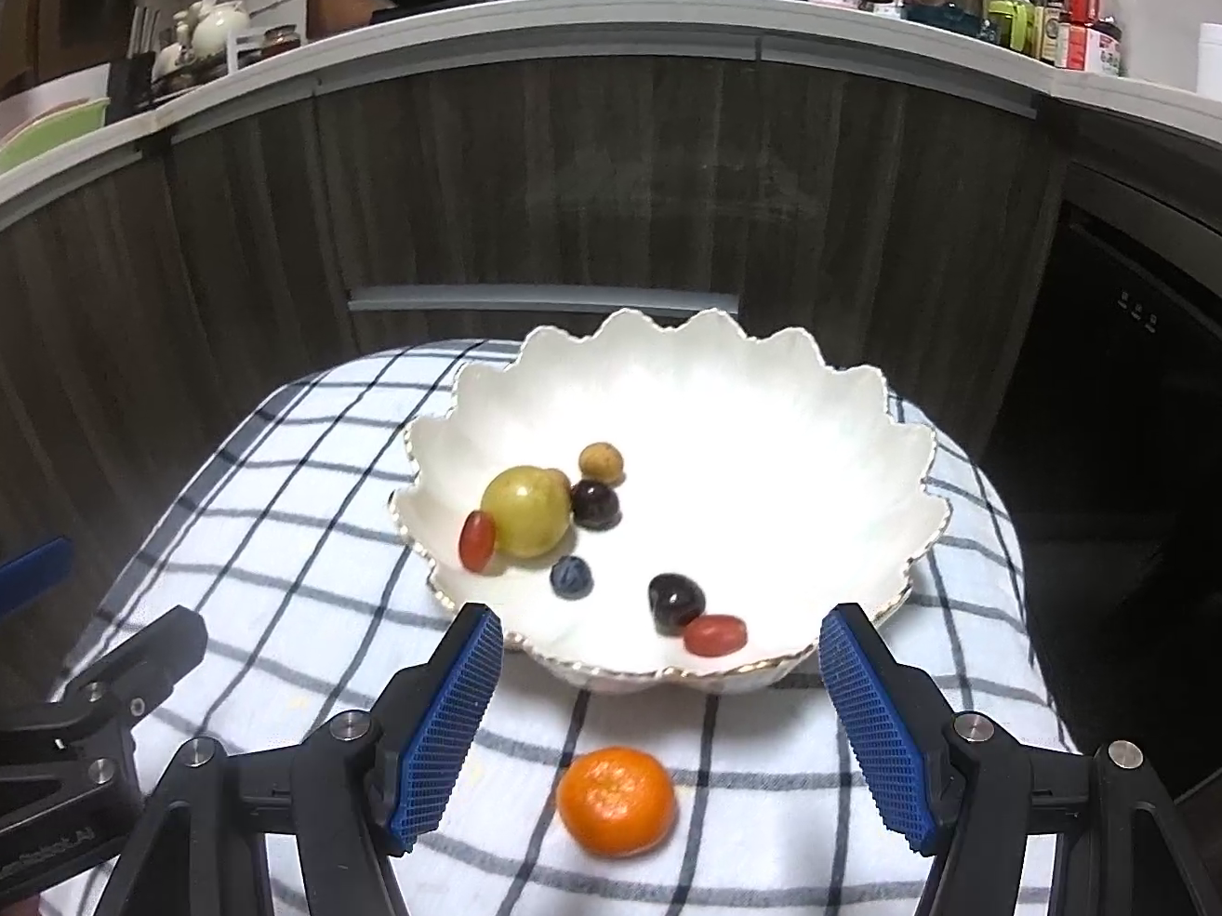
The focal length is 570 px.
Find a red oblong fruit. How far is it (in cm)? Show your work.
Position in the image: (711, 635)
Endpoints: (682, 635), (747, 635)
Size in pixels = 747 − 682 = 65 px
Real size ≈ 2.9 cm
Distance from the camera = focal length × real size / size in pixels = 570 × 2.9 / 65 = 25.4 cm
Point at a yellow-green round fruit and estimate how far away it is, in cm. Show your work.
Position in the image: (525, 501)
Endpoints: (511, 468), (546, 552)
Size in pixels = √((546 − 511)² + (552 − 468)²) = 91 px
Real size ≈ 4.6 cm
Distance from the camera = focal length × real size / size in pixels = 570 × 4.6 / 91 = 28.8 cm
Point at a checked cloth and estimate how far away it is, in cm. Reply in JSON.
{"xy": [779, 896], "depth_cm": 16.9}
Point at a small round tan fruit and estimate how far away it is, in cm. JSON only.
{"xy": [598, 458], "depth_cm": 33.9}
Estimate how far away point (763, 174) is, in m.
0.62
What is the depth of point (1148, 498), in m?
0.40
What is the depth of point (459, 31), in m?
0.50
